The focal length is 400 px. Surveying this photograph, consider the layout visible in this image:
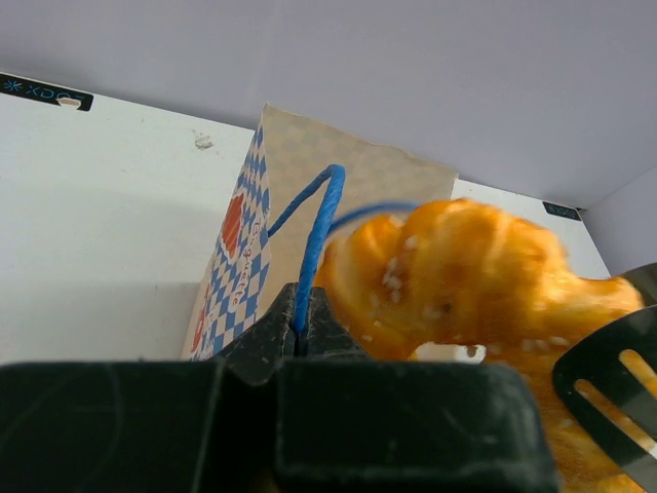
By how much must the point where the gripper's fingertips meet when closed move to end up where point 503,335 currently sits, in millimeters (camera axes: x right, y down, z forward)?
(66, 12, -16)

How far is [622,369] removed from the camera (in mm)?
111

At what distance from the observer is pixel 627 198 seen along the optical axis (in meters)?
0.868

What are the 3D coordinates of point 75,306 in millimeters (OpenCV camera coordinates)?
(-255, 58, 414)

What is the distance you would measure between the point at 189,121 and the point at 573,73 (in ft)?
1.936

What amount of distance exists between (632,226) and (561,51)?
47.9 centimetres

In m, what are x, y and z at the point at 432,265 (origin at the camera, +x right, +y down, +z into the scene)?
(0.040, 0.005, 0.146)

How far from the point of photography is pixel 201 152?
0.581 m

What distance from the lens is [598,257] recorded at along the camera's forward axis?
84.9 cm

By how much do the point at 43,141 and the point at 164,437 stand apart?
59.2cm

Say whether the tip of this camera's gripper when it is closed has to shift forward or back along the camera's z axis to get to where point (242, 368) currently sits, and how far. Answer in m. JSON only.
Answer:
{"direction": "back", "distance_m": 0.074}

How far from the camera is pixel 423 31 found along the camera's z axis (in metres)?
0.535

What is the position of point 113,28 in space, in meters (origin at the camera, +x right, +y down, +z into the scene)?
(-0.257, -0.275, 0.493)

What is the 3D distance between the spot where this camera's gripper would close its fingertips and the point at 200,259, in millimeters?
373

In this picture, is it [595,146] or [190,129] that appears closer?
[190,129]

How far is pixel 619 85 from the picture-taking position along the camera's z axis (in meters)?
0.639

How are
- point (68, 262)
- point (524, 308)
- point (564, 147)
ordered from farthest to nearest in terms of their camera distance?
point (564, 147), point (68, 262), point (524, 308)

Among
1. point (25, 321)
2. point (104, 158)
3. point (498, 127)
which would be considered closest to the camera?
point (25, 321)

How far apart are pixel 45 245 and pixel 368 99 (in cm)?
47.6

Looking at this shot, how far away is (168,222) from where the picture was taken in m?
0.505

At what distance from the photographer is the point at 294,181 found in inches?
12.19

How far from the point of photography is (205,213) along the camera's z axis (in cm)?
53.2

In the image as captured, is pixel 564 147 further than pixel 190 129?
Yes

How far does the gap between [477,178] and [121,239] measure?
656mm

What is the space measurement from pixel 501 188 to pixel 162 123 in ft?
2.172

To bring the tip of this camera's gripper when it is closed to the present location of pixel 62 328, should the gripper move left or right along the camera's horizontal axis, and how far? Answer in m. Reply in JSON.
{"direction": "left", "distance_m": 0.254}
